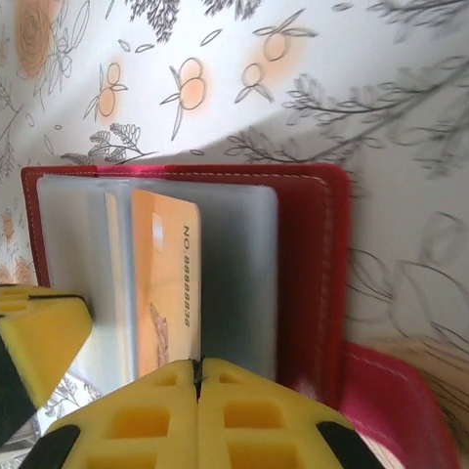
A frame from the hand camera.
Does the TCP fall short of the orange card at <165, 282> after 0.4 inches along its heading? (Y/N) Y
